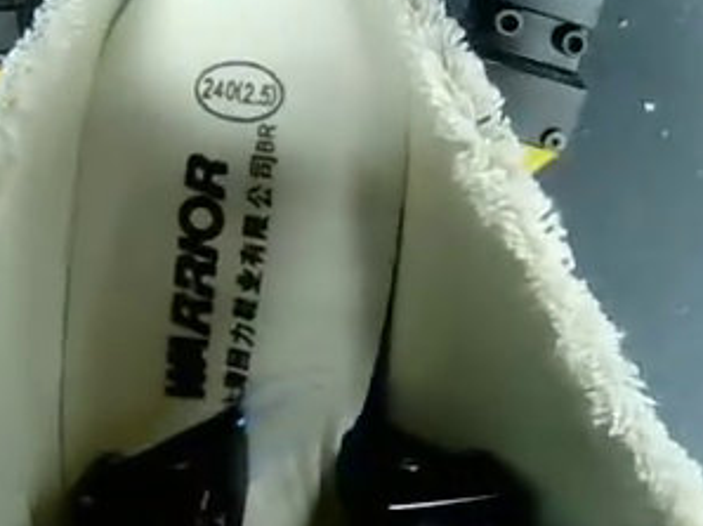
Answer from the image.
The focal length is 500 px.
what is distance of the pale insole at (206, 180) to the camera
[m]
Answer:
0.088
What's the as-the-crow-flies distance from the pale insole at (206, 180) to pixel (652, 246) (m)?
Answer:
0.120
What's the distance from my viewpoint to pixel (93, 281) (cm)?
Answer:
8.5
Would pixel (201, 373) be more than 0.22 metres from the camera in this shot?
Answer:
Nope
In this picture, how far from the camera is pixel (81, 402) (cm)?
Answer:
8.6
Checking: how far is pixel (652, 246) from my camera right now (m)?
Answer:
0.125
